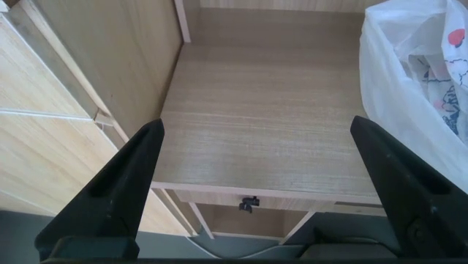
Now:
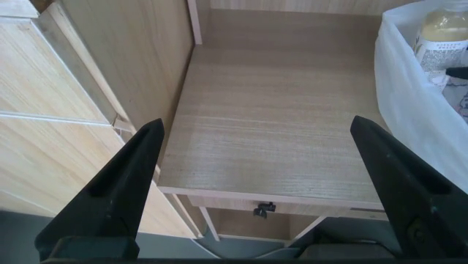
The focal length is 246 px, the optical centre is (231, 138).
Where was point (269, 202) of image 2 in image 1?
[253, 196]
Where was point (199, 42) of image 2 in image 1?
[188, 40]
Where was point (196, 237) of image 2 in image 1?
[190, 235]
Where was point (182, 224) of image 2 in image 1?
[174, 221]
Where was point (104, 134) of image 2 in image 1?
[86, 129]
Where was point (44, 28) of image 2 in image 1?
[16, 23]
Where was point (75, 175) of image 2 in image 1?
[64, 171]
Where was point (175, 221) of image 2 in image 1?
[167, 218]
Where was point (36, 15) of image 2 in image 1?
[6, 9]
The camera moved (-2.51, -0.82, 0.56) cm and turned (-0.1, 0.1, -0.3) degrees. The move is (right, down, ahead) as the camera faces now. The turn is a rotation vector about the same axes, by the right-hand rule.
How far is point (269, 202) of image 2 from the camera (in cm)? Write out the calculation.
Same point in image 1: (253, 196)
Lens distortion: small
With the camera's turn undone = (253, 196) rotated by (0.1, -0.1, 0.3) degrees = (252, 196)
Disparity in x = 252 − 269 = -17 px
Pixels from centre = 252 − 231 = 21 px
Depth = (focal length × move right − pixels from centre × move ahead) ÷ disparity = (246 × (-2.51) − 21 × 0.56) ÷ (-17) = (-617.46 − 11.76) ÷ (-17) = -629.22 ÷ (-17) = 37.0 cm
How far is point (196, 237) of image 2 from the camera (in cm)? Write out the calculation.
Same point in image 1: (190, 235)
Lens distortion: small
With the camera's turn undone = (190, 235) rotated by (0.1, -0.1, 0.3) degrees = (189, 234)
Disparity in x = 189 − 196 = -7 px, too small to triangulate
Depth by eye ≈ 90.4 cm
